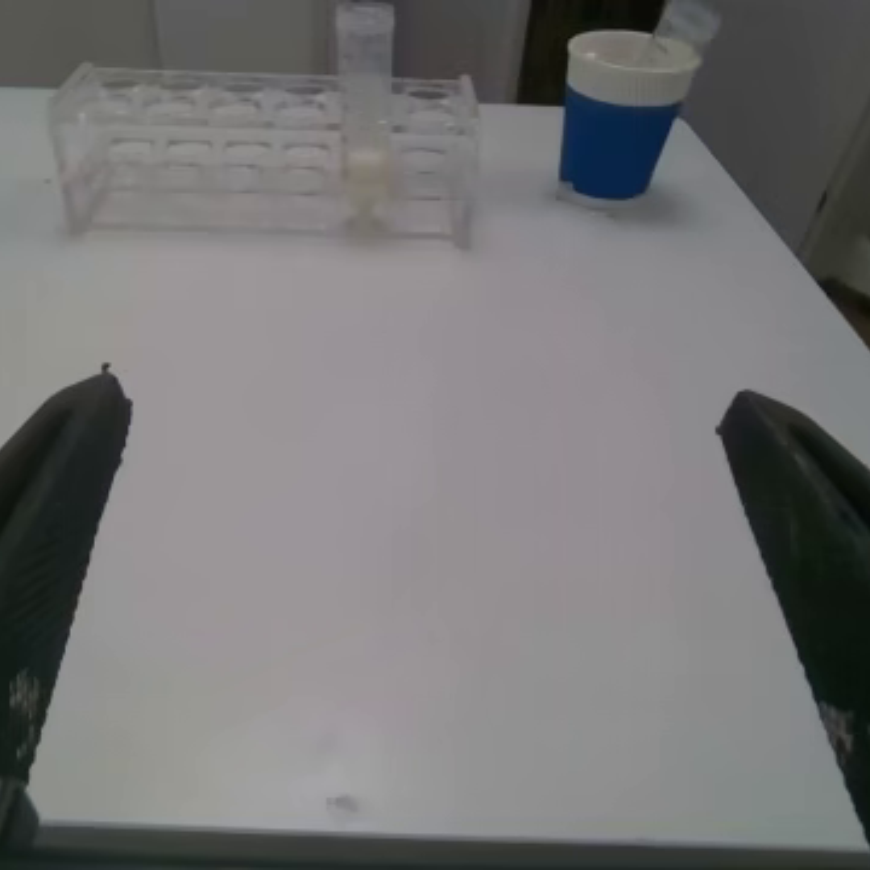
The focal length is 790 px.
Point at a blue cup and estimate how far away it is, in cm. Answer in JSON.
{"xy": [631, 68], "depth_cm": 44.1}
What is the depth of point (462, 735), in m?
0.235
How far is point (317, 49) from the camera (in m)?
1.032
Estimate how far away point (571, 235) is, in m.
0.479
